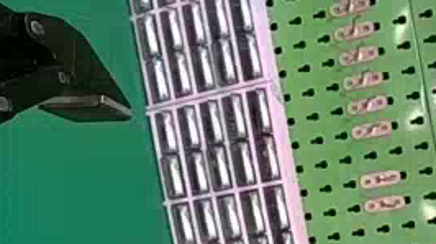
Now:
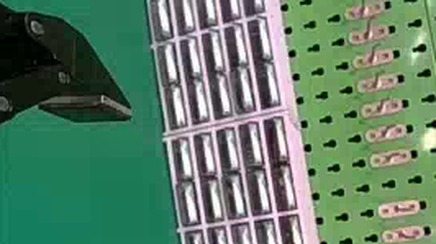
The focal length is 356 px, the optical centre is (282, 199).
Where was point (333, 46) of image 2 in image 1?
[314, 19]
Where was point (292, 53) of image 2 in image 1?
[274, 26]
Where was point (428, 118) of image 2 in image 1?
[408, 90]
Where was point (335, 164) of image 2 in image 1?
[318, 137]
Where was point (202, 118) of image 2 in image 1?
[185, 91]
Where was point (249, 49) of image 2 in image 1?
[230, 21]
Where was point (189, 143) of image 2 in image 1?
[172, 116]
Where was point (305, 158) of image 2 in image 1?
[289, 131]
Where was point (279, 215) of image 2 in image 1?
[263, 185]
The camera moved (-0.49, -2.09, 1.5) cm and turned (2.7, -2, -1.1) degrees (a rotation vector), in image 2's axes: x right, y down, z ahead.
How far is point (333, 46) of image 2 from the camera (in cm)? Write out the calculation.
Same point in image 1: (314, 19)
Lens distortion: small
Corrected for the turn = (314, 19) rotated by (-2.7, 2, 1.1) degrees = (329, 40)
Parallax in y = 40 − 46 = -6 px, too small to triangulate
Estimated depth ≈ 70.9 cm
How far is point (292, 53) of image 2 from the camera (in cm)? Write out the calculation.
Same point in image 1: (274, 26)
Lens distortion: small
Corrected for the turn = (274, 26) rotated by (-2.7, 2, 1.1) degrees = (290, 46)
Parallax in y = 46 − 53 = -7 px, too small to triangulate
Estimated depth ≈ 73.0 cm
